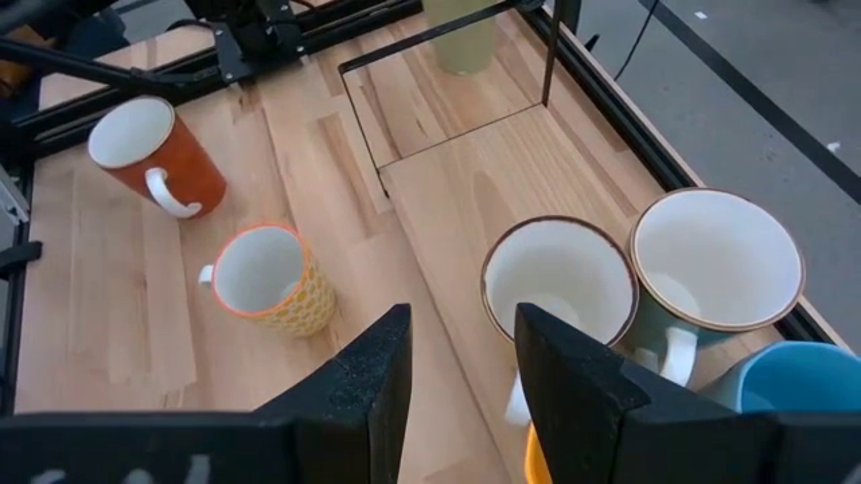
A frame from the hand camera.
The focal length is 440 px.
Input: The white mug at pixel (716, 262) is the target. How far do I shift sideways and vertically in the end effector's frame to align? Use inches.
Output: 6.5 in right / 1.8 in down
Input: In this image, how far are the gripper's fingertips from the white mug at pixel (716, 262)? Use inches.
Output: 8.9 in
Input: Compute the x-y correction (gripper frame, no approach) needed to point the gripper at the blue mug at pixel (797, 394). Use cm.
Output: 23.8 cm right / 14.0 cm down
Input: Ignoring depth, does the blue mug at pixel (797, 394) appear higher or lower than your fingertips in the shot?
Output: lower
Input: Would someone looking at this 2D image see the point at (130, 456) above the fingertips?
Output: no
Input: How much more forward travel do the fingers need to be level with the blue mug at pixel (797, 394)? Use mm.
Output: 141 mm
